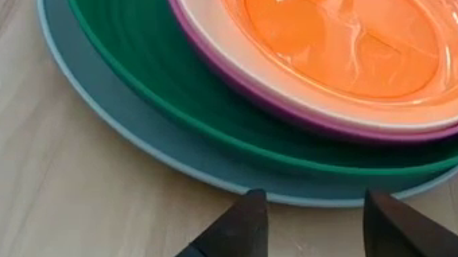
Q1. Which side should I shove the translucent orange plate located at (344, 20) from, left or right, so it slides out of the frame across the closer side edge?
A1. left

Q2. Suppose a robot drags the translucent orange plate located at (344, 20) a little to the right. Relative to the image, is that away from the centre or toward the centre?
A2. away from the centre

